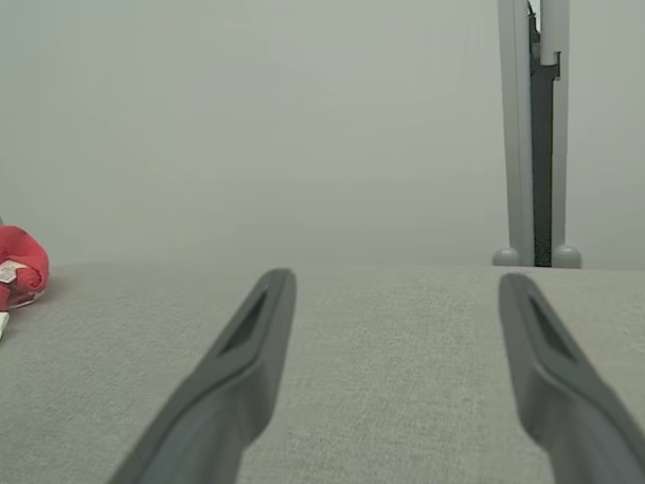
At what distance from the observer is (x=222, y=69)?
2.790ft

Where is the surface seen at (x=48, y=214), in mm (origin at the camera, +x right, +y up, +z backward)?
(-543, 51, -1159)

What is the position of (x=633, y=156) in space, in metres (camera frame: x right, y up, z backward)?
(0.406, 0.116, -0.641)

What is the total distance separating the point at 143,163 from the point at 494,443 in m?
0.881

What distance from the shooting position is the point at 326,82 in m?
0.782

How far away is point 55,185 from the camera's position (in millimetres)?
1114

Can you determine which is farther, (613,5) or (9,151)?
(9,151)

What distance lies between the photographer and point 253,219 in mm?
936

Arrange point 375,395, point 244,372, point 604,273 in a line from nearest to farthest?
point 244,372 → point 375,395 → point 604,273

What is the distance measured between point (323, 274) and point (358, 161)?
0.364 meters

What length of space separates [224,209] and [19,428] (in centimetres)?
64.3

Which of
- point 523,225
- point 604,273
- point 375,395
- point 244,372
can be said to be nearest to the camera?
point 244,372

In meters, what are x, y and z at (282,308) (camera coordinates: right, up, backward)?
(-0.007, -0.013, -0.101)

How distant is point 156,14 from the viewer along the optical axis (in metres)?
0.866

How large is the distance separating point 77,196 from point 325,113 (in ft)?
1.855

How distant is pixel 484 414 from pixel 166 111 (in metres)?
0.805

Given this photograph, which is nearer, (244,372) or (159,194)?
(244,372)

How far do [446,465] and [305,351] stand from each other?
0.463 ft

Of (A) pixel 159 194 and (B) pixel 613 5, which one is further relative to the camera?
(A) pixel 159 194

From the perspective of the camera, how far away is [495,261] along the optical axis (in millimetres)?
757

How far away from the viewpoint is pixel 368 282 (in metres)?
0.445

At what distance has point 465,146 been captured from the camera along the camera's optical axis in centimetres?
72.4

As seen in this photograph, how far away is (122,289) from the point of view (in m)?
0.532
